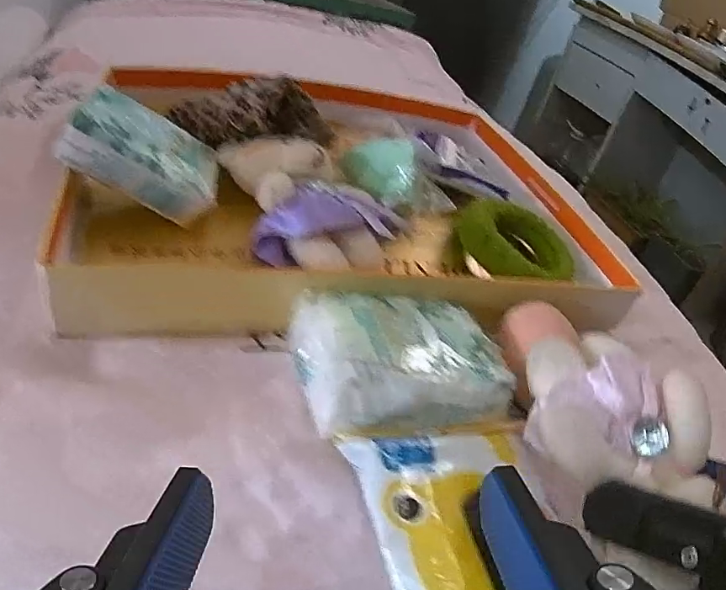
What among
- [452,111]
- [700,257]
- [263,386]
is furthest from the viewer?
[700,257]

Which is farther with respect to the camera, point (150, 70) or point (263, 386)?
point (150, 70)

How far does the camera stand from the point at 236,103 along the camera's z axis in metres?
0.26

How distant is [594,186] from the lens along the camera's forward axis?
148.6 cm

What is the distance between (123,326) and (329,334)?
0.08 metres

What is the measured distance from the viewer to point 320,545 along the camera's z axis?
5.66 inches

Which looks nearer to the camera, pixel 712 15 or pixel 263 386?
pixel 263 386

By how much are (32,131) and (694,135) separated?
1417mm

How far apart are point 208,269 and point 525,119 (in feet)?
6.55

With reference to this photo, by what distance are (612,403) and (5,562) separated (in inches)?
7.61

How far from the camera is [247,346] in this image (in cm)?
19.8

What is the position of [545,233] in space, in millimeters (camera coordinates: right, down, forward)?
(114, -40, 308)

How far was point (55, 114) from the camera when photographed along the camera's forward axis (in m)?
0.31

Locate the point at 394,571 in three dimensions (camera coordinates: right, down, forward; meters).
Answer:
(0.009, 0.078, 0.131)

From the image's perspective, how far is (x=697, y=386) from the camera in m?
0.15

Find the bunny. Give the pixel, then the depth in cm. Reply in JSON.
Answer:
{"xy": [615, 401], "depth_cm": 15.3}

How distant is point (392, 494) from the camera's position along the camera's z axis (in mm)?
148

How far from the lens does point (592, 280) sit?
307 mm
